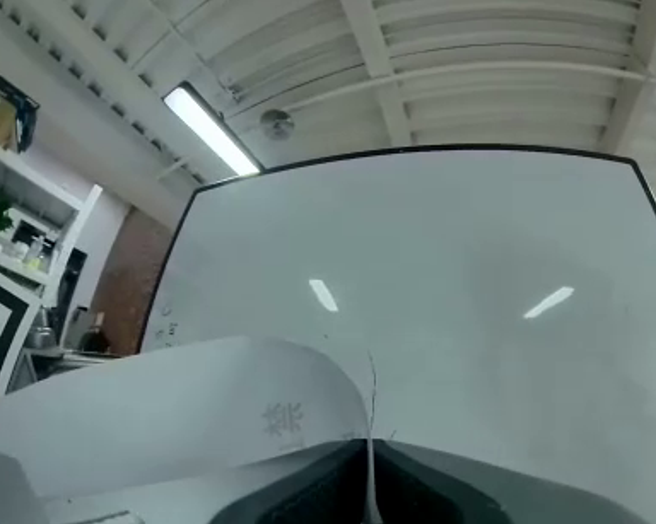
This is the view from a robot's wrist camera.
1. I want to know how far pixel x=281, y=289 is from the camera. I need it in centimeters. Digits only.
49.7
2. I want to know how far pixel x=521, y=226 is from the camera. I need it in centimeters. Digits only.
38.3
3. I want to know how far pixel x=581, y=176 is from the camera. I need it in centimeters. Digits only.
38.4
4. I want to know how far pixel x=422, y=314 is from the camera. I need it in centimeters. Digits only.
37.4
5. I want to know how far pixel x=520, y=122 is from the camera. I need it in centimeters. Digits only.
137.8
